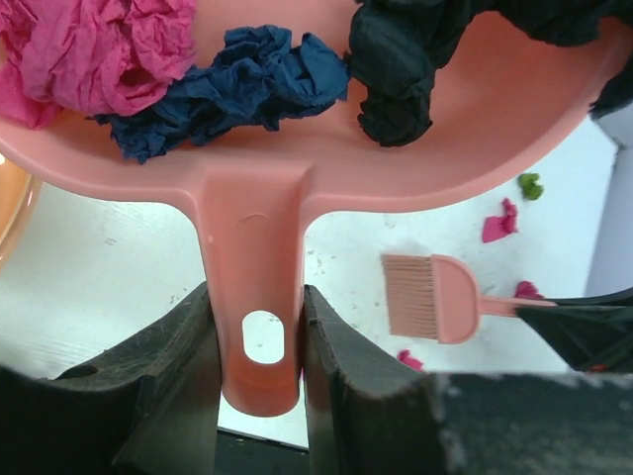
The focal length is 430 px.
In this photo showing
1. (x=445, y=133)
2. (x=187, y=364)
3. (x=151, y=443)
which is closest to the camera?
(x=151, y=443)

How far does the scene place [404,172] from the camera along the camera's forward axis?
0.10 metres

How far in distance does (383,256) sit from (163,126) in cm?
49.6

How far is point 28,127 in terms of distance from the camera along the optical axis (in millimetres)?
94

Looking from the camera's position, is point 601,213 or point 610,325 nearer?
point 610,325

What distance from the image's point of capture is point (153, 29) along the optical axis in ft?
0.27

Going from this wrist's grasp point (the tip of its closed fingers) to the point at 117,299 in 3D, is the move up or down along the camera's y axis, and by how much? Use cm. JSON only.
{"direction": "down", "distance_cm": 4.0}

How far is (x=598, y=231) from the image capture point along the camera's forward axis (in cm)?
88.7

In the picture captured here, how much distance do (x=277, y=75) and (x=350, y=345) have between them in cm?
5.9

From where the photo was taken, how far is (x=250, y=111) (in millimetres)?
95

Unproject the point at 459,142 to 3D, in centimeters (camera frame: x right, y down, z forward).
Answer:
(3.3, -2.2, 10.4)

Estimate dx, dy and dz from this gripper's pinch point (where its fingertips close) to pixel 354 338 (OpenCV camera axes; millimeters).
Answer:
(28, 3, -54)

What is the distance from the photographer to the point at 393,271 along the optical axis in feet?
1.86

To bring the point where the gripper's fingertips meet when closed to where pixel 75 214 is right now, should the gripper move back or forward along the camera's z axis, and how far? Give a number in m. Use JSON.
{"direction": "forward", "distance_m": 0.222}

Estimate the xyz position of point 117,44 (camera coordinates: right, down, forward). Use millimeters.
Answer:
(-41, -40, 85)

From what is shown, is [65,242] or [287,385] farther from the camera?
[65,242]

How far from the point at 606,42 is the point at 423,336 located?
514 millimetres

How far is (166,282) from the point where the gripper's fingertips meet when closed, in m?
0.30

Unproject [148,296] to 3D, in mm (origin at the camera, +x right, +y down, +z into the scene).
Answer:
(-165, 58, 406)

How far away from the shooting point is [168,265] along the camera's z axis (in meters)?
0.42

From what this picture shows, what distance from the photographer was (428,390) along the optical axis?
33 mm

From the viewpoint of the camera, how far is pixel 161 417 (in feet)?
0.22

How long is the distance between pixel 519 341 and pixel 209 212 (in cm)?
75.7

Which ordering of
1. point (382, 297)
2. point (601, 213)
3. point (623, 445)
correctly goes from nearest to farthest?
point (623, 445) → point (382, 297) → point (601, 213)

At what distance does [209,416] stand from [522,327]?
739mm

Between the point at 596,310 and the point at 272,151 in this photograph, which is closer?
the point at 272,151

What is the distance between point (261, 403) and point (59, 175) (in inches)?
3.26
